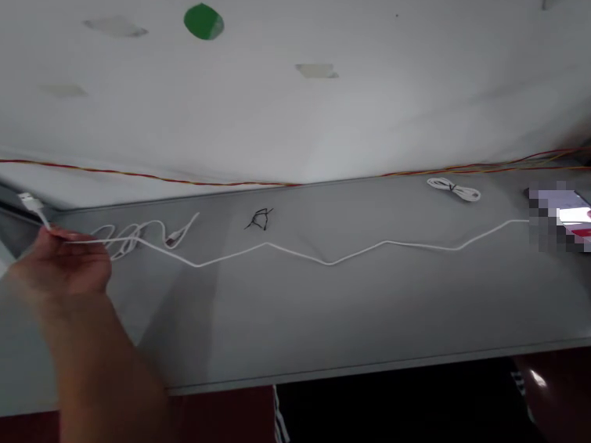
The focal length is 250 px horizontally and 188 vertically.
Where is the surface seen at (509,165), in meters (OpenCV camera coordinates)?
(0.430, -0.147, 0.427)

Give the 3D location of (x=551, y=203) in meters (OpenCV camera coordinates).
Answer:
(0.442, -0.038, 0.363)

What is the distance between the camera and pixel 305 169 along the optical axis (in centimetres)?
48.3

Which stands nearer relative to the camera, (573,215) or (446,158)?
(573,215)

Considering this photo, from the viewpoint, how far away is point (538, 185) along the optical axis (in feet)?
1.340

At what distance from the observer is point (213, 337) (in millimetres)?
381

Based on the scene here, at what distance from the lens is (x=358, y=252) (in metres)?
0.399

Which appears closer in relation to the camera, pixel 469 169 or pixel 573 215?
pixel 573 215

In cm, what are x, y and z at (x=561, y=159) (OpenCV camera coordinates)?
(56.0, -16.9, 42.6)

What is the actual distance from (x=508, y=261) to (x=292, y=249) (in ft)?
1.095

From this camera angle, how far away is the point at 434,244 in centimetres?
37.1

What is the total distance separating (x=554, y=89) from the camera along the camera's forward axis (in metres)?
0.312

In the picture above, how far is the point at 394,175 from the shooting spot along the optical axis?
495 millimetres

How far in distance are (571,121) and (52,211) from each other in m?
1.061

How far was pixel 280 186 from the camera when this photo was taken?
531 mm

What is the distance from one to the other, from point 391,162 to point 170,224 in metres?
0.461

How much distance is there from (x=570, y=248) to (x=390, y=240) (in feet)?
0.926

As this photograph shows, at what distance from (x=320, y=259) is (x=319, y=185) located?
8.13 inches

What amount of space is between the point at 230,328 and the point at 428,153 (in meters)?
0.513

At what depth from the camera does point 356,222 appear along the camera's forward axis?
43.1 cm
